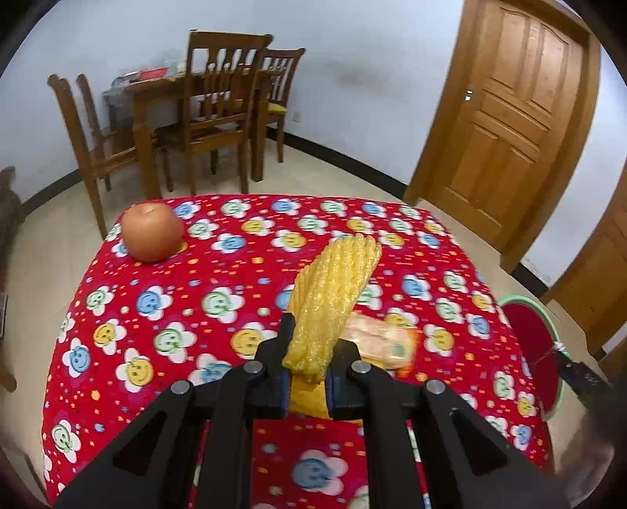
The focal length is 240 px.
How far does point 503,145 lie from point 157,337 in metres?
1.892

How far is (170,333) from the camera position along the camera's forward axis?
18.1cm

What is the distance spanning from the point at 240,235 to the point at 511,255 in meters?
1.729

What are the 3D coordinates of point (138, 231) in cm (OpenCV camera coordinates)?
(-18.0, -2.8, 20.3)

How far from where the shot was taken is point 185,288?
0.718 feet

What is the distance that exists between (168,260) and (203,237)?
0.176 ft

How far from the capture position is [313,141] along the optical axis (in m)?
1.886

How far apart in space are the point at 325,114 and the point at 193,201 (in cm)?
174.5

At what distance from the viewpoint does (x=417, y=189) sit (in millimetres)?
1513

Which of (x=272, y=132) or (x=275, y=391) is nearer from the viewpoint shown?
(x=275, y=391)

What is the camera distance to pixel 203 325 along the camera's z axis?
194mm

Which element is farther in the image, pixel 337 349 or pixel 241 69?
pixel 241 69

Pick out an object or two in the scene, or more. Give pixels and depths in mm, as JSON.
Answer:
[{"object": "red flowered tablecloth", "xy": [220, 313], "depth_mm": 207}, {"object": "table", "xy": [162, 85], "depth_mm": 637}, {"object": "orange foil wrapper", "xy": [382, 340], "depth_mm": 189}, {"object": "yellow crinkled snack wrapper", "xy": [333, 297], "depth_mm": 98}, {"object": "apple", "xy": [152, 231], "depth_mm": 211}]

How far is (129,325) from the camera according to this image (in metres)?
0.173

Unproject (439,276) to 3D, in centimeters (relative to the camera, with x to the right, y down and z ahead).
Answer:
(17.0, 2.4, 28.8)

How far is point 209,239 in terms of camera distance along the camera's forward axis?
27.7cm

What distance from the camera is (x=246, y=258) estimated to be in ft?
0.855

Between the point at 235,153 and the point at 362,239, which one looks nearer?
the point at 362,239
